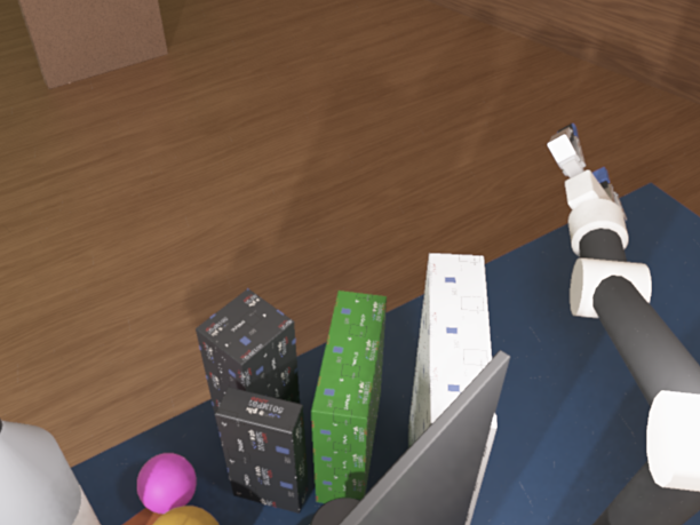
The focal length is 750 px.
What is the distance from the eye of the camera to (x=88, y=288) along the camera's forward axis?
2.018m

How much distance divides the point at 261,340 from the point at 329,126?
72.37 inches

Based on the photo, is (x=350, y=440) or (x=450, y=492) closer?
(x=450, y=492)

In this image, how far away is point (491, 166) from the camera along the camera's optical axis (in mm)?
2395

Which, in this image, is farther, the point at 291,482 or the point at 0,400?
the point at 0,400

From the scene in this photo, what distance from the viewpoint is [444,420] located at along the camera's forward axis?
0.452m

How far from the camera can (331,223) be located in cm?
220.4

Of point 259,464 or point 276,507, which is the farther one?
point 276,507

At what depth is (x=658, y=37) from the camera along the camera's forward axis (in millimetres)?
2605

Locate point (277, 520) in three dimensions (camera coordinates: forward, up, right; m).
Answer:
(0.870, -0.301, -0.085)

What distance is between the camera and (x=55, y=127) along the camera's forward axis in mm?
2525

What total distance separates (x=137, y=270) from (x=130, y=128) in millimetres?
678

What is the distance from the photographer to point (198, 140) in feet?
8.141

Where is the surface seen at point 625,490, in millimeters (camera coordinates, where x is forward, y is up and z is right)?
(559, -170, 206)

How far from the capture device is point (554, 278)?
3.741 ft

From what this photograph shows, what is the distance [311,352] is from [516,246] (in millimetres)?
1237

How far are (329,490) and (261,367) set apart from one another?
0.176 meters
